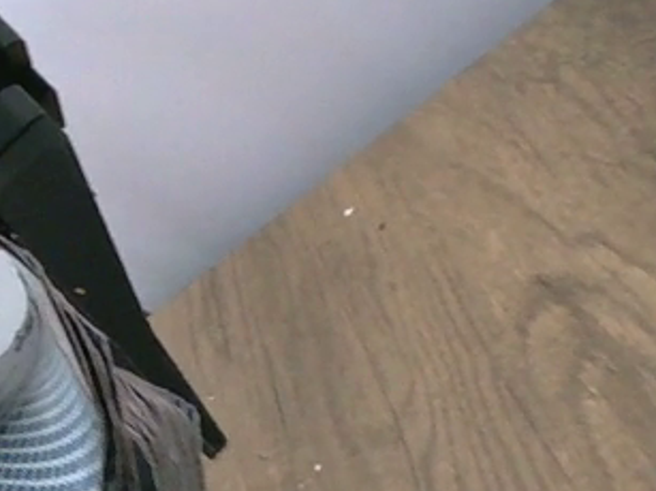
The depth offset of the spot at pixel (293, 105) relative to the spot at pixel (620, 184) is 8.6 inches.
A string stretched from the spot at pixel (35, 472) to the spot at pixel (328, 376) would measure 14.2 inches.
Of the two, the spot at pixel (328, 376) and the spot at pixel (219, 208), the farther is the spot at pixel (219, 208).
Of the spot at pixel (35, 472) and the spot at pixel (603, 229), the one sitting further away is the spot at pixel (603, 229).
The spot at pixel (274, 472) sits 18.3 inches from the camera.
